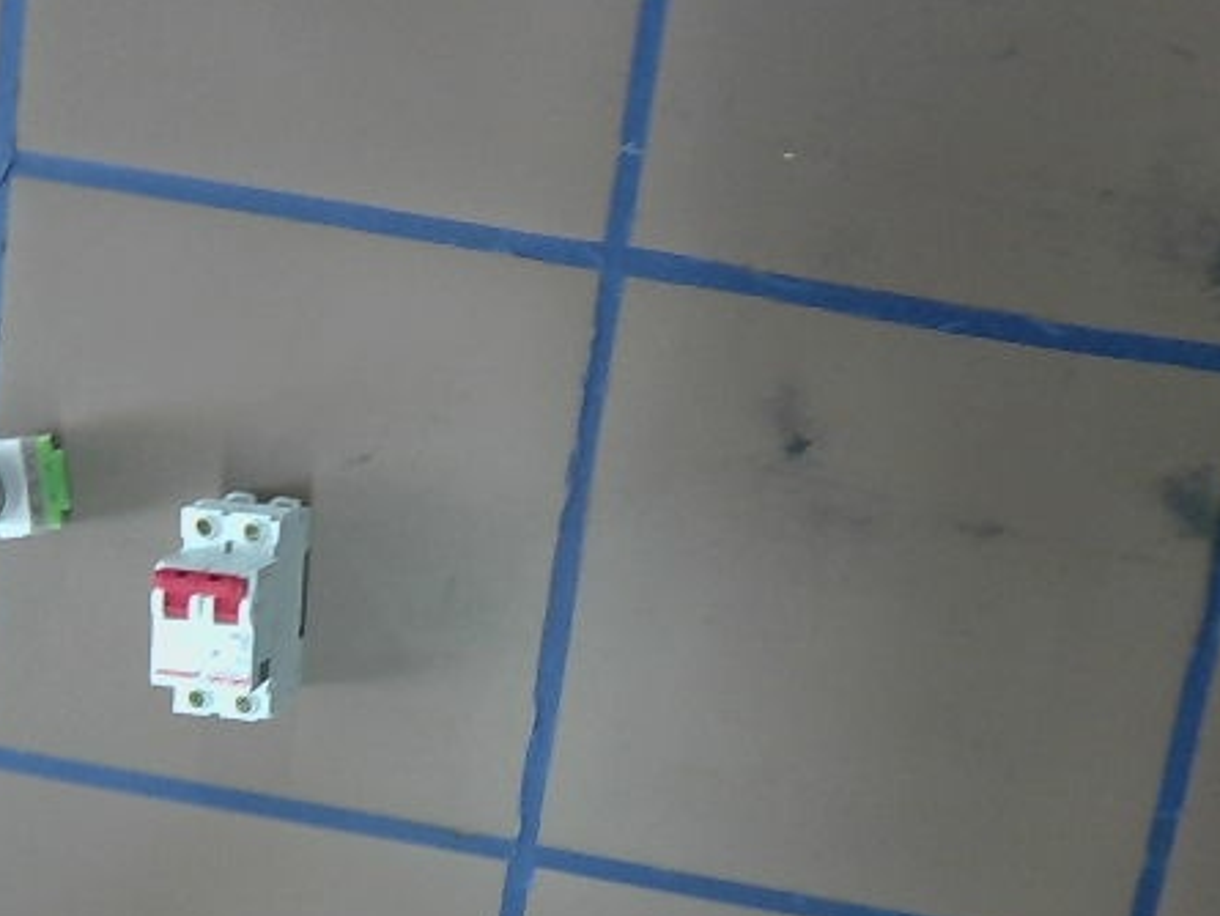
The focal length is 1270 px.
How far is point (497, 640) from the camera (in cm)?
49.7
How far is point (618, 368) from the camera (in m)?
0.479
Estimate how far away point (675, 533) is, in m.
0.486
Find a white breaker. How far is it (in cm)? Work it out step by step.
Position in the image: (228, 599)
Edges: (222, 716), (234, 494)
Span in the image = sqrt((234 - 222)^2 + (716 - 494)^2) = 222 px
True span ≈ 8.1 cm
Distance from the camera = focal length * true span / span in the image = 1270 * 8.1 / 222 = 46.3 cm
